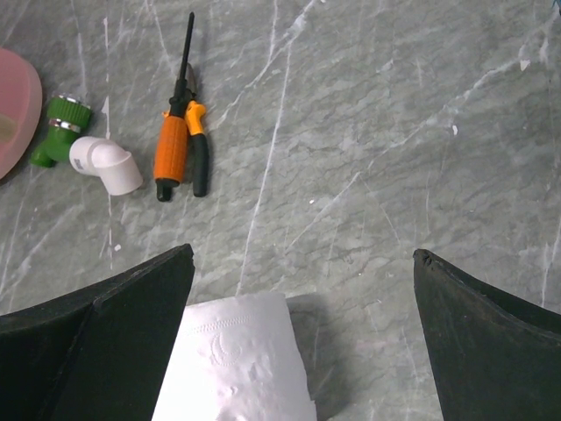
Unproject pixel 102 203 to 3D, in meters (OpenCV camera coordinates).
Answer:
(-0.183, -0.008, 0.410)

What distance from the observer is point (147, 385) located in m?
0.116

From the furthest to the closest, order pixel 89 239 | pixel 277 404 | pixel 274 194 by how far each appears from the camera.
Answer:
1. pixel 89 239
2. pixel 274 194
3. pixel 277 404

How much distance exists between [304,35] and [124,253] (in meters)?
0.275

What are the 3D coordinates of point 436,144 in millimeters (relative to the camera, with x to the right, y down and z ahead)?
(126, -53, 295)

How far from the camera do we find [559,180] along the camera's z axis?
0.840 ft

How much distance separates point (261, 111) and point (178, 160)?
0.293 ft

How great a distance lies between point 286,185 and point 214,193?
0.235 feet

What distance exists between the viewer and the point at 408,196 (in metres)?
0.294

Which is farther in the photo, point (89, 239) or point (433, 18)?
point (89, 239)

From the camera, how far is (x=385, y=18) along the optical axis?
13.26 inches

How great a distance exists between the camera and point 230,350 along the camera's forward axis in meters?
0.218

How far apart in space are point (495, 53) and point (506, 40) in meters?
0.013

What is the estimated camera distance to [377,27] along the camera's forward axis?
0.338 m

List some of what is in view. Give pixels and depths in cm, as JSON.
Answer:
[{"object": "plain roll", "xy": [233, 360], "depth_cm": 21.7}]

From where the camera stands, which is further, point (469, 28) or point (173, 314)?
point (469, 28)

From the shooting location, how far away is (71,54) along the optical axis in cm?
48.3

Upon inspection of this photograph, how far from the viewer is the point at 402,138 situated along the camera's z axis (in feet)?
1.006
